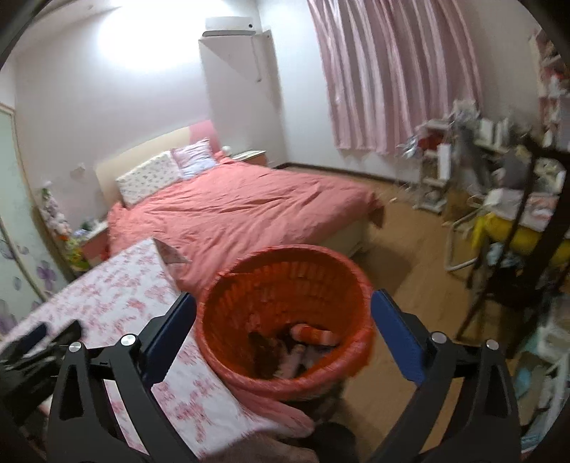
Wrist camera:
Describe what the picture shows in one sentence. A bedroom seen from a gripper's camera, with a round reddish-orange basin holding some items in front of a bed with a pink cover, a floral-patterned surface on the left, and a cluttered area on the right.
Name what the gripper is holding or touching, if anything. Possibly the round basin; contact is unclear
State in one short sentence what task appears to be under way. The gripper seems to be handling a basin with a few items in it in a bedroom.
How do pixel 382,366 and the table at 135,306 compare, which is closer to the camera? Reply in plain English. Closer: the table at 135,306
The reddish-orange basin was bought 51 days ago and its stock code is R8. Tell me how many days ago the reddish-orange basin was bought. 51 days ago
